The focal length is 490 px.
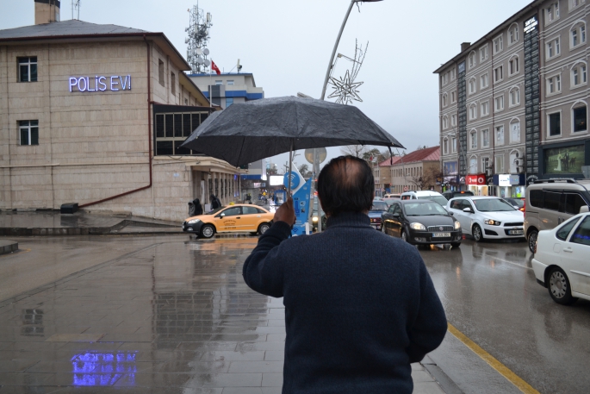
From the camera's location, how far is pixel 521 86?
4516cm

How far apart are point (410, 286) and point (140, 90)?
1148 inches

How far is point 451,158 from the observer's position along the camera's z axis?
6306 cm

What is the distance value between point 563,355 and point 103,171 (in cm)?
2757

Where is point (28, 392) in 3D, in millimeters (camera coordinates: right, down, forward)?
(-2313, 1699, 4285)

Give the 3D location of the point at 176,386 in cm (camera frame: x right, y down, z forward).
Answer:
(-106, 169, 440)

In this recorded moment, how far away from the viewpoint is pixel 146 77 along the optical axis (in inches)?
1129

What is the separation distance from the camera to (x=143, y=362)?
502cm

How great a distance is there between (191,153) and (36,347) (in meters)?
24.9

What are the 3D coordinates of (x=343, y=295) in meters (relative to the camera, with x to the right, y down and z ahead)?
(0.19, 0.38, 1.93)

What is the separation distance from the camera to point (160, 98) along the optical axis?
30.5m

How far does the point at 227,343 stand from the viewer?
5.63 metres

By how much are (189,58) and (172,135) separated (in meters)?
53.4

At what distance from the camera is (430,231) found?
14945mm

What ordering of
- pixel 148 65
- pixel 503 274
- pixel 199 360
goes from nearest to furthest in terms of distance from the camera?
pixel 199 360 < pixel 503 274 < pixel 148 65

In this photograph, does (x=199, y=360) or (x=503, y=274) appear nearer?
(x=199, y=360)

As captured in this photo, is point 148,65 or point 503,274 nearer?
point 503,274

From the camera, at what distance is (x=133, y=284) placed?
9.38 meters

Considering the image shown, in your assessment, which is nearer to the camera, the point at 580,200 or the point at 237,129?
the point at 237,129

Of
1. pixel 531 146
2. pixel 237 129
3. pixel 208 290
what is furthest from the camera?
pixel 531 146

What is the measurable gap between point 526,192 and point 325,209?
1406cm

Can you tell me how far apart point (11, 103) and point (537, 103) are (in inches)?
1576

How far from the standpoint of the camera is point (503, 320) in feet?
23.0
